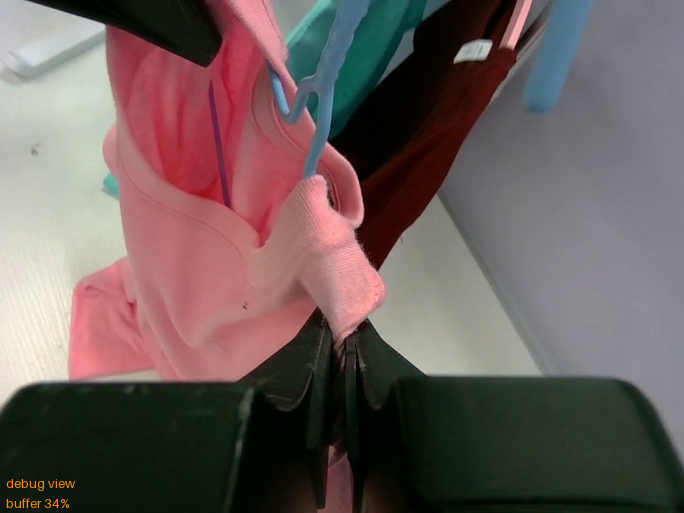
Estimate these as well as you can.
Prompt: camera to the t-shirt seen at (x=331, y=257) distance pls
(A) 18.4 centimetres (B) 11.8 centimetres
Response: (B)

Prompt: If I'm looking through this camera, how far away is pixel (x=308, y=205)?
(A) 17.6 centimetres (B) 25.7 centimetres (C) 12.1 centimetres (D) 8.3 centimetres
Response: (C)

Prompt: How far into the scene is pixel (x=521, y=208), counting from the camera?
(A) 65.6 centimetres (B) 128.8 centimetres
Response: (A)

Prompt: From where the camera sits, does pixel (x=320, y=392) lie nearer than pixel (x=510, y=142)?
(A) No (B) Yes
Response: (B)

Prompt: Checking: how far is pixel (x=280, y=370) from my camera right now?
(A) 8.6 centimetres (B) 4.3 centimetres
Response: (A)

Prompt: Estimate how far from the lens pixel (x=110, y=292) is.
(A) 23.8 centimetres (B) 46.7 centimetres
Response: (B)

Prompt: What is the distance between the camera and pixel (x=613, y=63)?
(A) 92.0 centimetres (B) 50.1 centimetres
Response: (B)

